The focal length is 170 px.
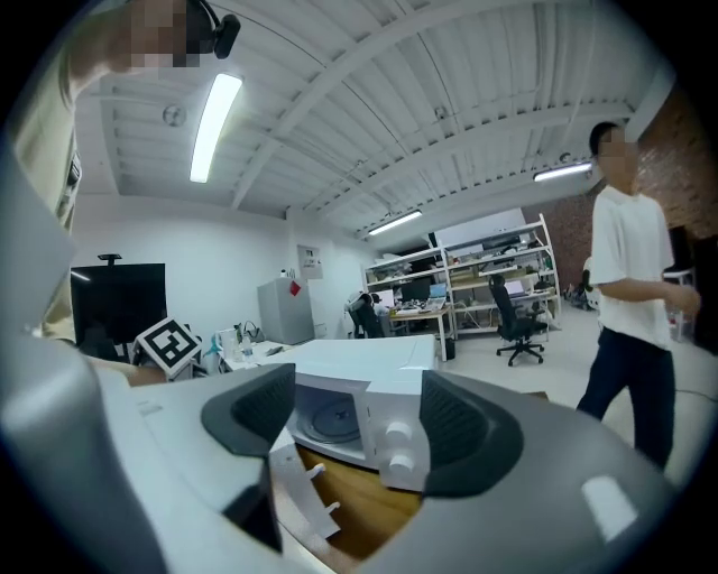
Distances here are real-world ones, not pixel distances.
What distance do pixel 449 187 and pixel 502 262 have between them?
6.185 feet

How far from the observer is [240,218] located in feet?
7.63

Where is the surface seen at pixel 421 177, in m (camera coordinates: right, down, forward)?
(1.142, -1.922, 2.645)

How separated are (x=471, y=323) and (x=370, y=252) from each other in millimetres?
3301

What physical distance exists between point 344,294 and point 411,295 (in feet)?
4.72

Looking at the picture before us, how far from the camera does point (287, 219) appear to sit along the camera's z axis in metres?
2.98

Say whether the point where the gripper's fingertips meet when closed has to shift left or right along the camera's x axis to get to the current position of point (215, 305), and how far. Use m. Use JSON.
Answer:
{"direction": "left", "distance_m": 1.924}

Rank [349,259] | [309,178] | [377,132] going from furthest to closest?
[349,259]
[309,178]
[377,132]

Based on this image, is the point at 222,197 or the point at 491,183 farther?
the point at 491,183

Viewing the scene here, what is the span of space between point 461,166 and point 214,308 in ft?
14.65

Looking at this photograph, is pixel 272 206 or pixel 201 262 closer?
pixel 201 262

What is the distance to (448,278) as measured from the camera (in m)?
3.22

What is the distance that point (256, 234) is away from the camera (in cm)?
252.4

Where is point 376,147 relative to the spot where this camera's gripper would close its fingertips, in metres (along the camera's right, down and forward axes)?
(0.259, -1.908, 1.809)

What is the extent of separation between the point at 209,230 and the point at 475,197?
5005 mm

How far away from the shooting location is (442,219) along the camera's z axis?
3.80 meters

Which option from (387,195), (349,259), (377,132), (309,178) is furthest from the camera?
(349,259)

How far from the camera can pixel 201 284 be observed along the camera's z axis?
1789 mm

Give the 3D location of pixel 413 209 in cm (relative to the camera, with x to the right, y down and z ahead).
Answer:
(134.9, -182.8, 379.4)

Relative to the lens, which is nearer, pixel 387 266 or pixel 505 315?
pixel 505 315

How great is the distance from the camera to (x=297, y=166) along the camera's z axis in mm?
2041

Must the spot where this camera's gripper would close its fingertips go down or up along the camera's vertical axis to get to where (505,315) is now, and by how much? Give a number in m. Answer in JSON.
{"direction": "down", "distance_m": 0.347}

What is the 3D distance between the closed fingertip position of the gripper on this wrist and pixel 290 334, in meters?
2.22

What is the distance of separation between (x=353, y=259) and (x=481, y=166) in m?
3.44

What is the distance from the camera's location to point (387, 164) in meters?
2.25

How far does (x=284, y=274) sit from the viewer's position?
229.2cm

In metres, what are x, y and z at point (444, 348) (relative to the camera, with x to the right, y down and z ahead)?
(1.276, 0.937, 2.235)
